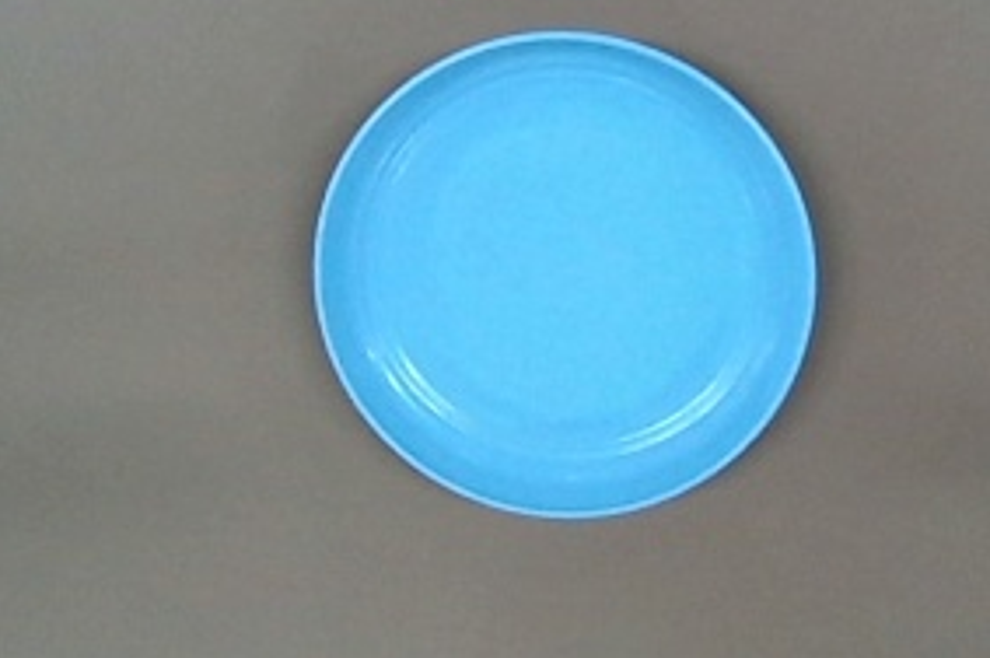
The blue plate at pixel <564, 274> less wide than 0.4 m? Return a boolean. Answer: true
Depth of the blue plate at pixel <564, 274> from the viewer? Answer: ~0.555 m
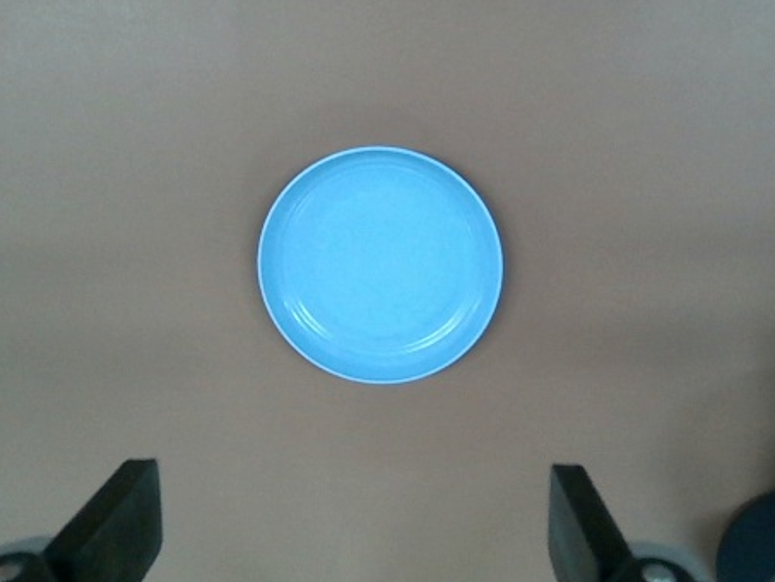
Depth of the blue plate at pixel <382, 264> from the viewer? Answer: ~0.556 m
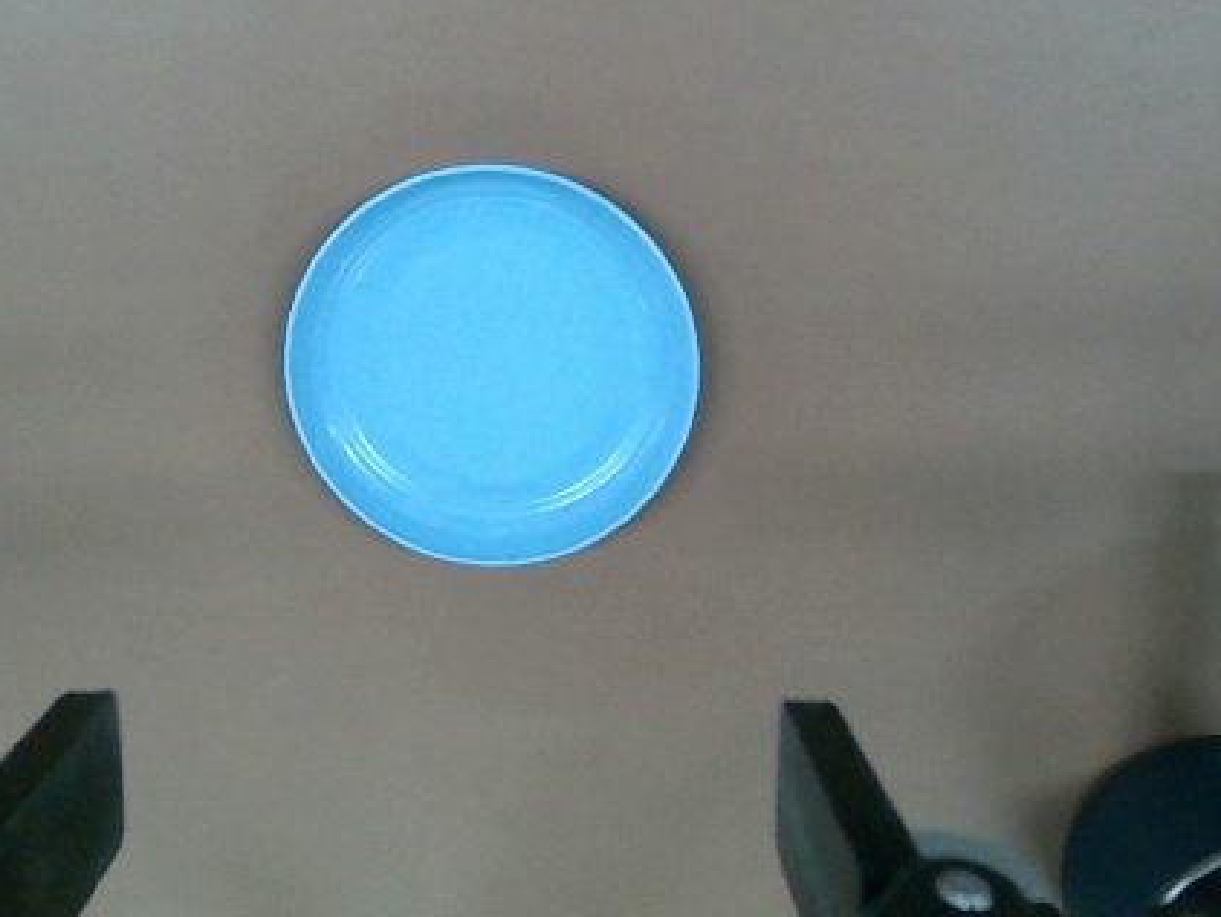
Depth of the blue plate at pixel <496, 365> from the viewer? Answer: ~0.556 m
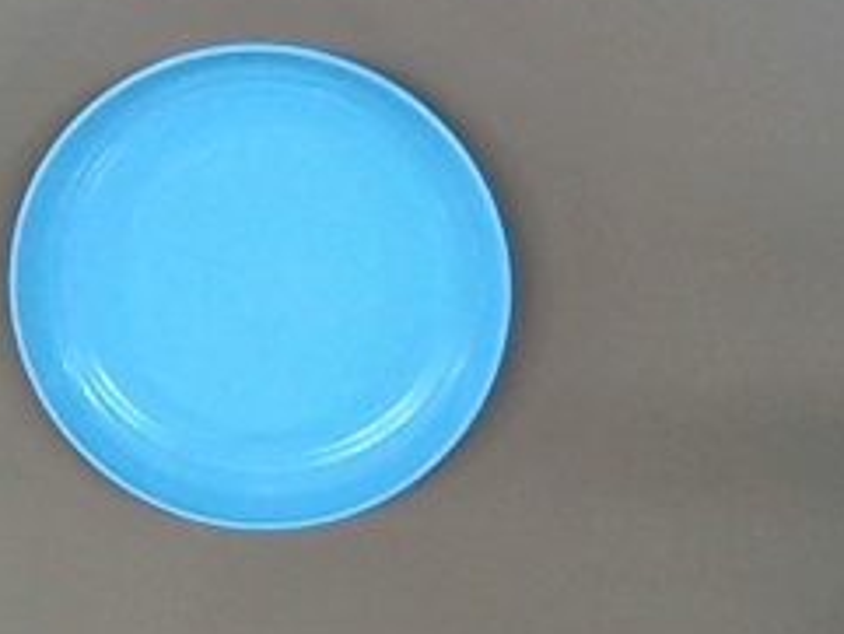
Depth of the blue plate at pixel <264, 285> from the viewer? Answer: ~0.556 m
